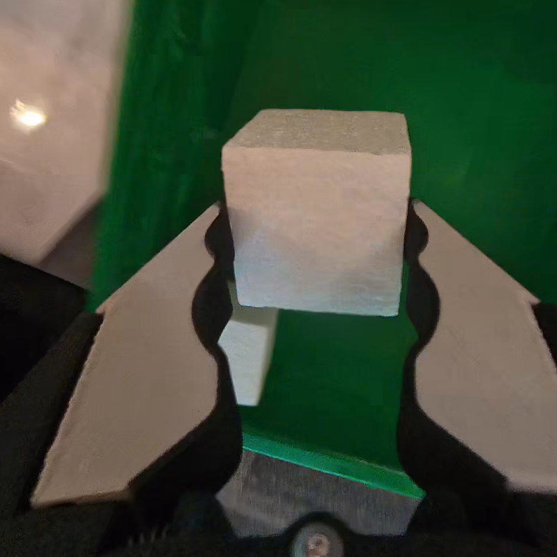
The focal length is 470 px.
Operator: quick q: the surface at (510, 226) under 20 centimeters from the cam?
Robot: No.
Operator: What's the z-distance of the surface at (523, 321) from the camera? In cm, please. Digits only.
Robot: 8.6
Operator: Camera distance of the surface at (372, 371)? In cm, please. Digits only.
Robot: 29.1
Operator: Of the surface at (87, 339) and the surface at (484, 3), is the latter farther from the camera?
Robot: Yes.
Operator: What's the as-the-crow-flies distance from the surface at (510, 226) to the surface at (211, 216)? In cm, please. Digits only.
Robot: 19.3
Operator: I want to know how far the surface at (156, 133) is from the surface at (484, 3). In cm, please. Digits only.
Robot: 16.8
